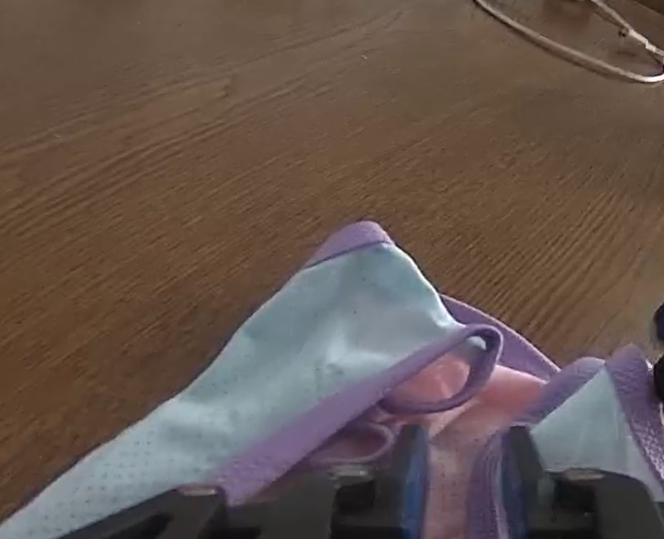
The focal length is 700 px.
By my estimate, the spot at (373,226) is 0.22 meters from the camera.
The distance between the camera and the spot at (20,266) comes out to 0.22 meters.
In this image, the depth of the spot at (89,106) is roughly 0.30 meters.
The actual distance between the spot at (274,87) and the spot at (94,257) is close to 0.15 meters.
